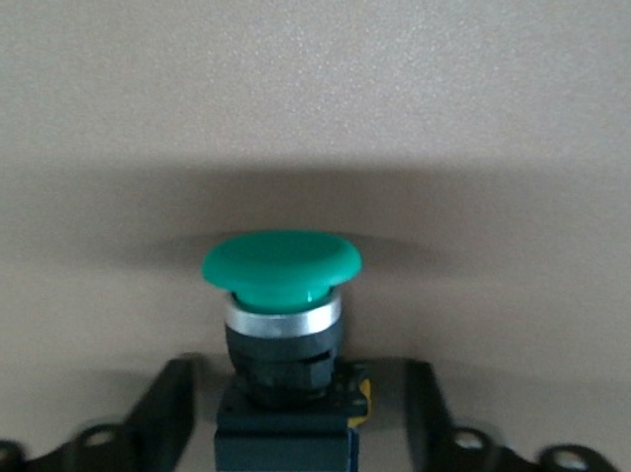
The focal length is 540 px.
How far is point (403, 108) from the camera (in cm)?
14.5
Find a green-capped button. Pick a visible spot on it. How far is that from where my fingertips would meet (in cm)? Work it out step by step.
Where the fingertips would meet: at (303, 388), depth ≈ 16.4 cm
Green-capped button: at (275, 271), depth ≈ 12.5 cm
Forward = object depth - fingertip depth = 12.5 - 16.4 = -3.9 cm
Right of the fingertips ≈ -0.4 cm
Down from the fingertips ≈ -4.2 cm
Total distance = √(forward² + right² + down²) = √((-3.9)² + (-0.4)² + (-4.2)²) = 5.7 cm
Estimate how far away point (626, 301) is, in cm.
14.8
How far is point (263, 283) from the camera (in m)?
0.123
